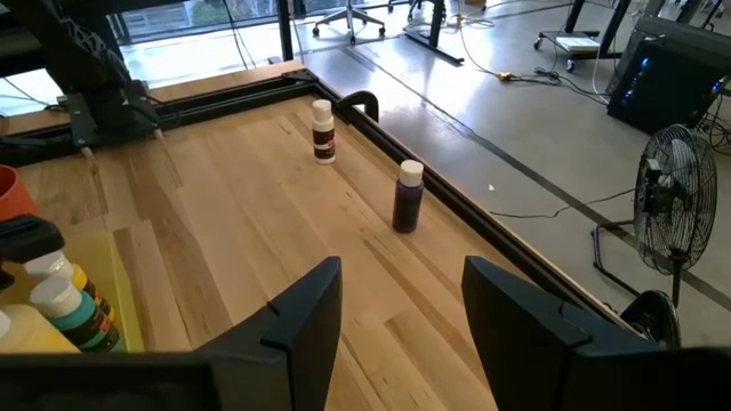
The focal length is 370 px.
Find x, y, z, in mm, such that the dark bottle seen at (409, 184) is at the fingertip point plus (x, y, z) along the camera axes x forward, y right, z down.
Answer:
(331, 33, -43)
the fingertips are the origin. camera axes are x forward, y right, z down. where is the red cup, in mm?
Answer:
(243, -355, -22)
